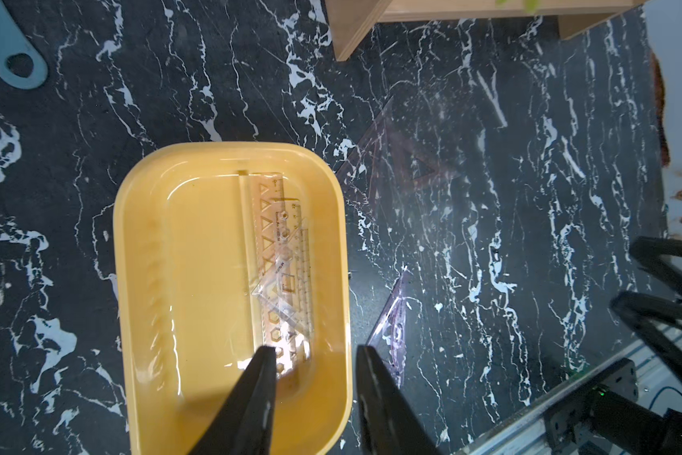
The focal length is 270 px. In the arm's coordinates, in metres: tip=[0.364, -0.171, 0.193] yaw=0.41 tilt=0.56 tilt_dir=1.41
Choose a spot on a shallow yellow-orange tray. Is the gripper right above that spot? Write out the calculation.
Shallow yellow-orange tray: pixel (183, 239)
Going straight down, the gripper lands at: (260, 262)
Offset right in the image ≈ -0.068 m
Offset up in the image ≈ 0.024 m
Image right, in the arm's axes = (cos(yaw), sin(yaw)) = (cos(0.41), sin(0.41)) = (0.917, 0.399)
Image up, in the arm's axes = (-sin(yaw), cos(yaw)) = (-0.399, 0.917)
Move = offset right · image right + offset up · image up = -0.068 · (0.917, 0.399) + 0.024 · (-0.399, 0.917) = (-0.072, -0.005) m
New position = tip + move = (0.364, -0.171) + (-0.072, -0.005) = (0.292, -0.176) m
Length of the move = √((-0.072)² + (-0.005)²) = 0.072 m
Lined up (within 0.02 m)? 0.072 ≥ 0.02, so no
